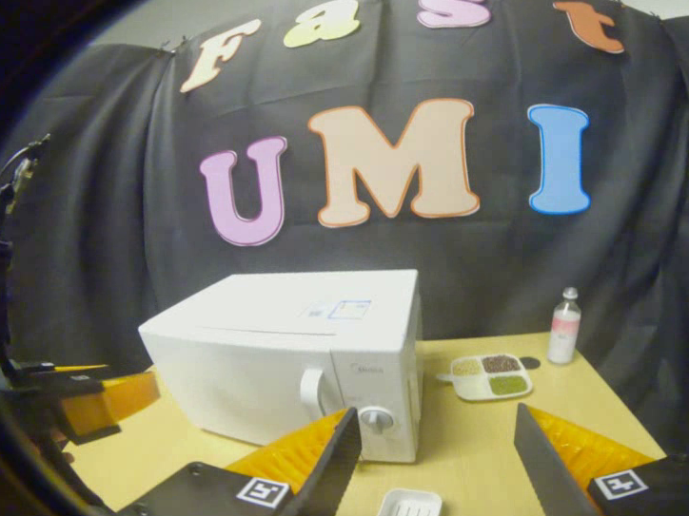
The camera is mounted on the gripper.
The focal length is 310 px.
From the viewpoint of this shot, is the point at 511,91 under 30 centimetres away? (yes/no) Answer: No
Distance of the square marker at pixel 620,484 from the lens? Answer: The camera is 3.2 centimetres from the square marker at pixel 620,484.
If you measured straight from the point at 511,91 to the square marker at pixel 620,484 with a ruler, what would you get? Answer: About 74.8 centimetres, straight-line.
The point at 353,219: less than 50 centimetres from camera? (yes/no) Answer: No
Find the depth of the point at 561,202. Answer: 54.4 centimetres or so.
